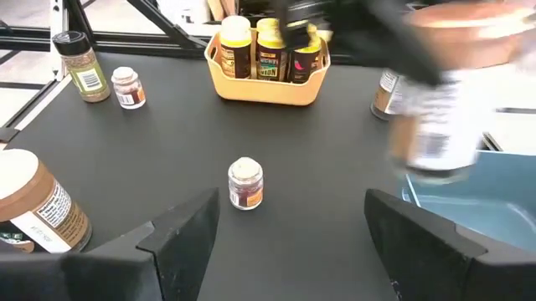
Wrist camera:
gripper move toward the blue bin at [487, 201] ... right: 272 mm, down: 128 mm, forward: 208 mm
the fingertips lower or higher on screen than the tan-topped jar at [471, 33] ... lower
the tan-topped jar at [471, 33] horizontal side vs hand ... right
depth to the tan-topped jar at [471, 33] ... 136 mm
